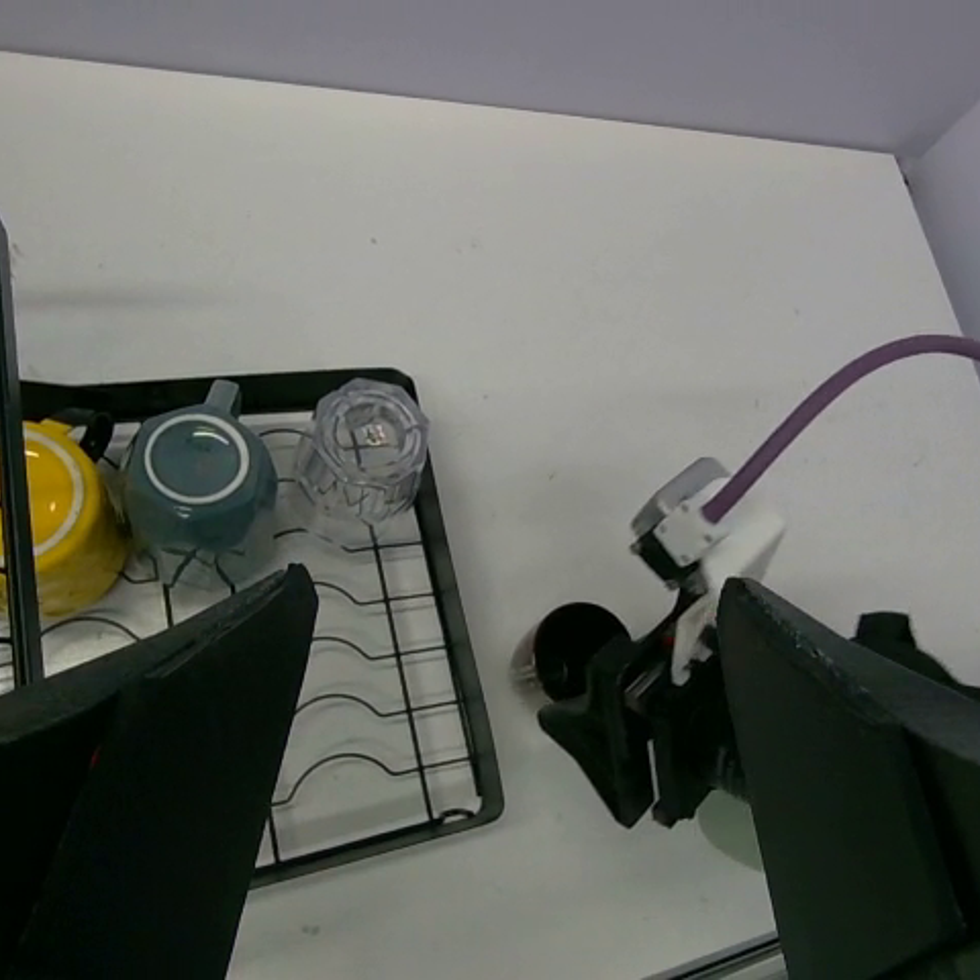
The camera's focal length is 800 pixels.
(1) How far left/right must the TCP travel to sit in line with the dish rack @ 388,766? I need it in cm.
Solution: left 9.5
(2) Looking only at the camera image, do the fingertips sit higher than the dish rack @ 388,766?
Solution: yes
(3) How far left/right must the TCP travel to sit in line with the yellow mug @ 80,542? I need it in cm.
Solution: left 22.1
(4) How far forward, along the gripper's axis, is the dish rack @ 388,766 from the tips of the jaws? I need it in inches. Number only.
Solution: 4.1
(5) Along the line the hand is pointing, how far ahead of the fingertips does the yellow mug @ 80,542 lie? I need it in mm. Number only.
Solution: 142
